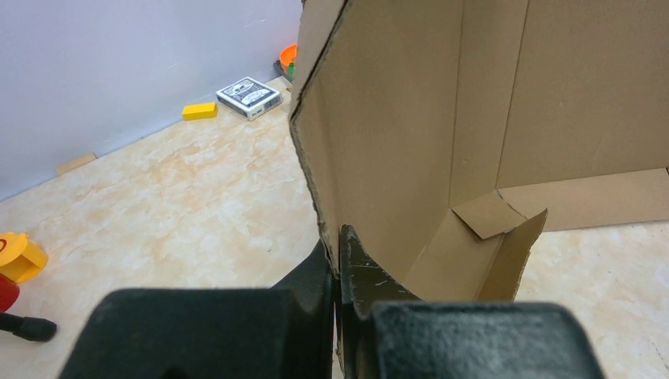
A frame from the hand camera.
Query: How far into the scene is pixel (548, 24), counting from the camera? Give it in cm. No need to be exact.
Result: Depth: 27 centimetres.
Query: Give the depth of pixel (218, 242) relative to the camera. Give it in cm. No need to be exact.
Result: 37 centimetres, roughly.
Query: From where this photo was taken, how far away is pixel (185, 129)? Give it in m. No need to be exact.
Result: 0.52 metres or so.
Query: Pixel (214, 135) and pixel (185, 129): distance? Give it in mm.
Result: Best guess: 54 millimetres.
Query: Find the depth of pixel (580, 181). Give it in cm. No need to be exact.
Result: 38 centimetres.
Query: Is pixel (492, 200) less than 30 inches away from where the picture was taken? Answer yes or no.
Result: yes
